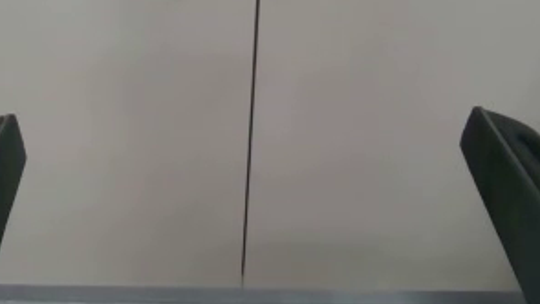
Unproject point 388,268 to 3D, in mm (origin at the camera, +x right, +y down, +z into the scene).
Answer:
(134, 133, 702)

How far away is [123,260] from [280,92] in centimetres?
29.2

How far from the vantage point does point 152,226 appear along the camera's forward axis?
623 mm

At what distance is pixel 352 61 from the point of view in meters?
0.499

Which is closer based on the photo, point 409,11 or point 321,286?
point 409,11

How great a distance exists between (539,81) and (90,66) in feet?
1.230

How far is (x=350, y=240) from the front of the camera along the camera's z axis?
0.656 m

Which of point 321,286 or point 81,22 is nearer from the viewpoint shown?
point 81,22

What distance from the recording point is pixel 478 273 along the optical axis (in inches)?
28.26

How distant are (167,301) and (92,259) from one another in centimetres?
18.2

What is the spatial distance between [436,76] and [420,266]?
271 millimetres

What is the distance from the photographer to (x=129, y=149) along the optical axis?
1.792ft

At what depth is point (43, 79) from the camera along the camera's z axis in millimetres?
486

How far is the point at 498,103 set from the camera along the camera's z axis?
1.784ft

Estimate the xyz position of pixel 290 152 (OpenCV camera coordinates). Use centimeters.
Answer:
(1.7, 0.0, 56.2)

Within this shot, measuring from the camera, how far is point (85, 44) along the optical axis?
467mm

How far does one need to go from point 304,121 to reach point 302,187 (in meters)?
0.084

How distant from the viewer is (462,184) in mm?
617

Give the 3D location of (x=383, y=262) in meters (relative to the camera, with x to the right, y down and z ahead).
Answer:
(0.126, 0.124, 0.691)

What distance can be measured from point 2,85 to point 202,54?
0.568 feet

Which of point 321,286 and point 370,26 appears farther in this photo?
point 321,286
